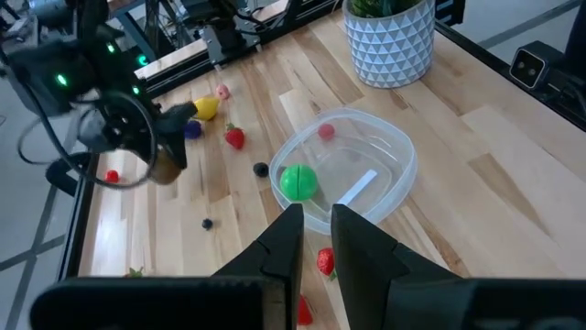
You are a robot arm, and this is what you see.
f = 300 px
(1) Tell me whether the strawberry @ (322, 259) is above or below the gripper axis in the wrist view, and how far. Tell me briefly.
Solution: It's 0.155 metres down.
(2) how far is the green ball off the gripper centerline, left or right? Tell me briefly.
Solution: About 0.008 metres left.
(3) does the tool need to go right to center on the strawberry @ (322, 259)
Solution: Yes
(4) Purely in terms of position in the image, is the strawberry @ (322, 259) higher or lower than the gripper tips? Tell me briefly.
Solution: In the image, the strawberry @ (322, 259) appears lower than the gripper tips.
